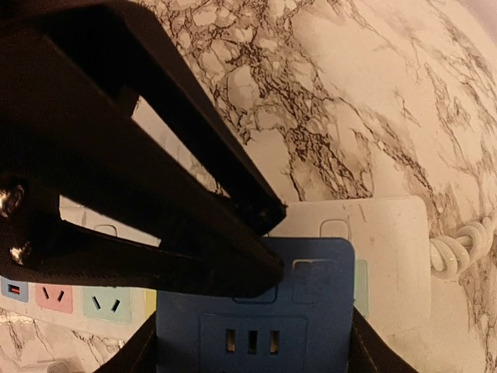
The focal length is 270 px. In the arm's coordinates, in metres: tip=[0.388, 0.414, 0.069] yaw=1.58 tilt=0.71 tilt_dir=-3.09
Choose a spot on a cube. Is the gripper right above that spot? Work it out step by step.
Cube: at (311, 311)
Spot straight below the gripper: (245, 320)
Offset right in the picture ≈ 0.020 m
Offset up in the picture ≈ 0.009 m
Picture right, in the arm's axes = (cos(yaw), sin(yaw)) = (cos(1.58), sin(1.58)) = (-0.009, 1.000)
Picture up, in the arm's axes = (-sin(yaw), cos(yaw)) = (-1.000, -0.009)
Move = offset right × picture right + offset up × picture up = 0.020 × (-0.009, 1.000) + 0.009 × (-1.000, -0.009) = (-0.009, 0.020) m
Goal = tip + move = (0.388, 0.414) + (-0.009, 0.020) = (0.379, 0.434) m
Length of the move = √((-0.009)² + 0.020²) = 0.022 m
Lined up (within 0.02 m)? 0.022 ≥ 0.02, so no
